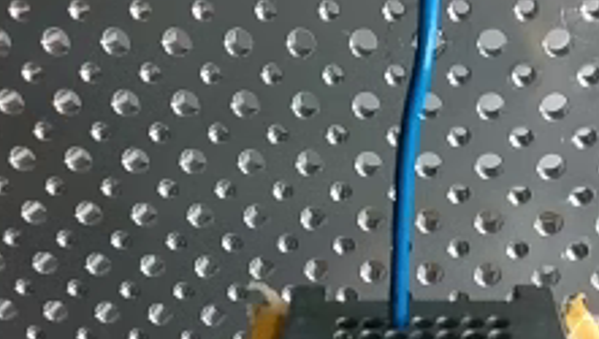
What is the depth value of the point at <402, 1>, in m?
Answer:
I'd say 0.250m.
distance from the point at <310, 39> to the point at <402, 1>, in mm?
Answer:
Roughly 32mm in a straight line.
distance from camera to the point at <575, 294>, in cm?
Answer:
Maybe 27.1cm.
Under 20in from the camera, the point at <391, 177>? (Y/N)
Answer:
Y
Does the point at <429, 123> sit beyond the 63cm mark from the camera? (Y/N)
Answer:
N
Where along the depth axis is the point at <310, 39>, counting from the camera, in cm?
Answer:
Estimated at 26.1cm.
